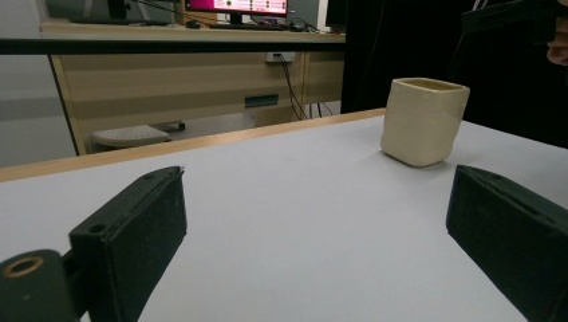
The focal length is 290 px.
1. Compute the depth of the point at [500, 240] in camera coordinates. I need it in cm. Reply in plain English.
The point at [500, 240] appears at a camera distance of 7.4 cm.
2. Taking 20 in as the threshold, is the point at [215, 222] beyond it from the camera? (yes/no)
no
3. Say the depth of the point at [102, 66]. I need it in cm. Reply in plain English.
The range from the camera to the point at [102, 66] is 118.0 cm.
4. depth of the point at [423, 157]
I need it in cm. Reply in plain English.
Relative to the camera, the point at [423, 157] sits at a depth of 39.0 cm.
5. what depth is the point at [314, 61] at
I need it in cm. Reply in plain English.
In this image, the depth of the point at [314, 61] is roughly 167.1 cm.
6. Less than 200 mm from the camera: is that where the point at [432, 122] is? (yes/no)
no
